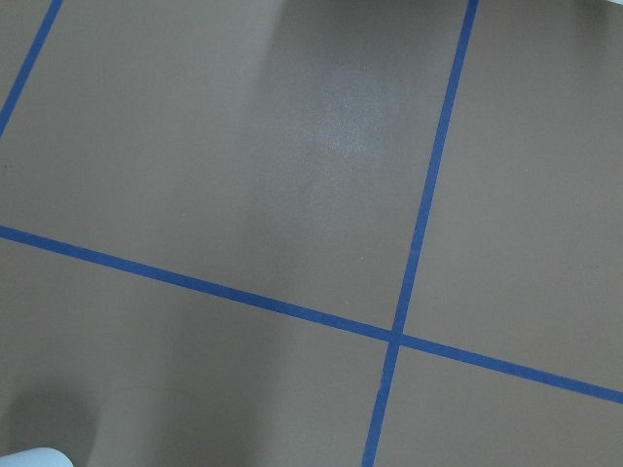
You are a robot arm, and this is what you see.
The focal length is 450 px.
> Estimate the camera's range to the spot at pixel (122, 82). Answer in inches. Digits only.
17.0
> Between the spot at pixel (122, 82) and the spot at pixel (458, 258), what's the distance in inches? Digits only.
14.2
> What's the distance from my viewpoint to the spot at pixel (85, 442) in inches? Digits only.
14.6
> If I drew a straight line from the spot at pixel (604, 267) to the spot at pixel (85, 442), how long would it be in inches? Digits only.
19.4
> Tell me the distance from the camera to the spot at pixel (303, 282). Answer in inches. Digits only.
16.0
